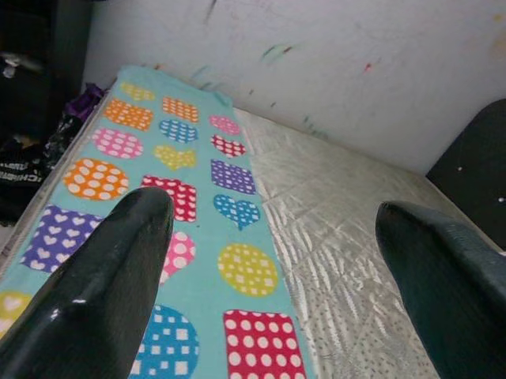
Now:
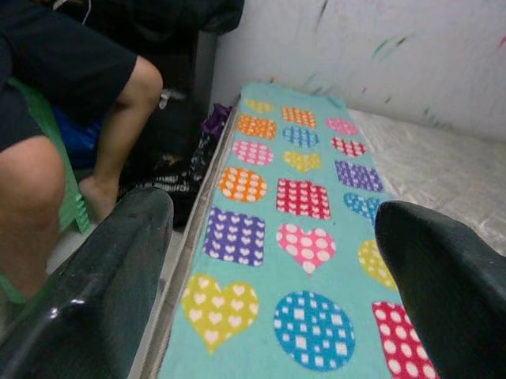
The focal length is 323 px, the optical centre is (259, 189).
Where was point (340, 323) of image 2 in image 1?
[185, 338]
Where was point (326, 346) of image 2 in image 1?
[164, 366]
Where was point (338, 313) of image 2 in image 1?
[185, 327]
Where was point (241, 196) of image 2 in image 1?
[93, 193]
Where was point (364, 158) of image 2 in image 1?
[242, 159]
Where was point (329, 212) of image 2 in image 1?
[194, 214]
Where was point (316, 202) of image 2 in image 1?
[183, 203]
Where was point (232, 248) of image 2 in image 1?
[67, 256]
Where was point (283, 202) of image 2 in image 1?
hidden
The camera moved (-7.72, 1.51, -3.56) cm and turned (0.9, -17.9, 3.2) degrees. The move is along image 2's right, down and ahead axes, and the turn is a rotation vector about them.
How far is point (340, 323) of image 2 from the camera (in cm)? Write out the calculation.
In image 1: (185, 338)
Lens distortion: small
With the camera's turn undone = (185, 338) rotated by (-0.9, 17.9, -3.2) degrees = (295, 343)
Shift in x = 295 - 340 = -45 px
Pixels from centre = 295 - 259 = 36 px
Depth = (focal length × move right - pixels from centre × move ahead) / shift = (323 × (-7.72) - 36 × (-3.56)) / (-45) = (-2493.56 - (-128.16)) / (-45) = -2365.4 / (-45) = 52.6 cm
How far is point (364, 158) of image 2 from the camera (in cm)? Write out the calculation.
In image 1: (242, 159)
Lens distortion: small
With the camera's turn undone = (242, 159) rotated by (-0.9, 17.9, -3.2) degrees = (343, 161)
Shift in x = 343 - 364 = -21 px
Pixels from centre = 343 - 259 = 84 px
Depth = (focal length × move right - pixels from centre × move ahead) / shift = (323 × (-7.72) - 84 × (-3.56)) / (-21) = (-2493.56 - (-299.04)) / (-21) = -2194.52 / (-21) = 104.5 cm
